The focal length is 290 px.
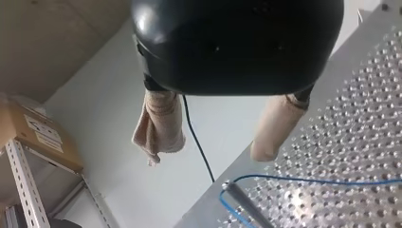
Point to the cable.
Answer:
[308, 180]

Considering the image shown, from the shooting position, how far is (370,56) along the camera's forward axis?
0.445 metres

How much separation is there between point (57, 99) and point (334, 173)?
223.1 cm

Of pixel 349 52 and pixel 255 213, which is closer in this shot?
pixel 255 213

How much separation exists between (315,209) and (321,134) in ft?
0.355

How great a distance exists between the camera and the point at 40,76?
2155mm

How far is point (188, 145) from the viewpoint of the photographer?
1407 millimetres

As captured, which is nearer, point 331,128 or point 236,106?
point 331,128

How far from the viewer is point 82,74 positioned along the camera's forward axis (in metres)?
2.242

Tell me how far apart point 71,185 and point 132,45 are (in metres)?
1.097

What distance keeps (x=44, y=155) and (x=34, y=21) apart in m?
1.131

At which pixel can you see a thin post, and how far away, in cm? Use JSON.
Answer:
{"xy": [239, 200], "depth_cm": 25.8}

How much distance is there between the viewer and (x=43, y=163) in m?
1.377

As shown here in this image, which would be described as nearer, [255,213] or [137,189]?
[255,213]

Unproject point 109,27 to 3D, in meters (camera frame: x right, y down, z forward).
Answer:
(-0.768, -0.776, 2.344)

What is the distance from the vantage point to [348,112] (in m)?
0.412

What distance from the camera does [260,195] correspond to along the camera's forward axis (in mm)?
401

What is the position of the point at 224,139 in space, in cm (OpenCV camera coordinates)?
(9.3, 7.6, 134.5)

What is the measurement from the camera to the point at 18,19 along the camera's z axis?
1.924 meters
